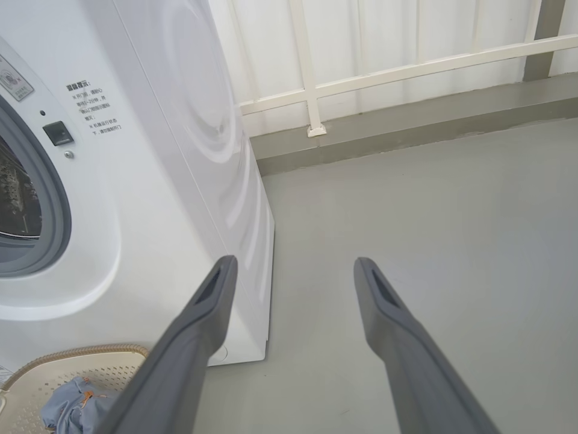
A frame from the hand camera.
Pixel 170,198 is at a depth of 31.3 centimetres.
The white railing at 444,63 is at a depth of 98.9 centimetres.
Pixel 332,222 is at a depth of 81.4 centimetres.
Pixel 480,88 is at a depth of 114.1 centimetres.
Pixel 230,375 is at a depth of 53.1 centimetres.
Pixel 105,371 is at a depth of 49.4 centimetres.
